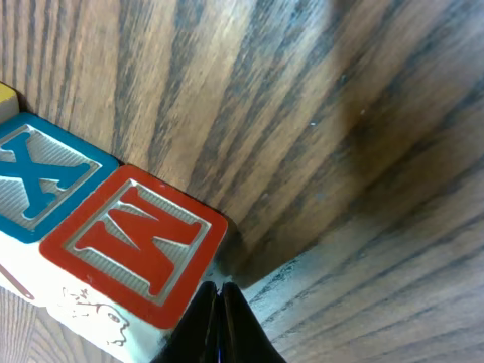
Planning a pinch grasp: is the red-faced cube narrower than the 65 mm finger gap? (Y/N)
Y.
Give the depth of the red-faced cube relative to the camera. Answer in mm.
The estimated depth of the red-faced cube from the camera is 68 mm.
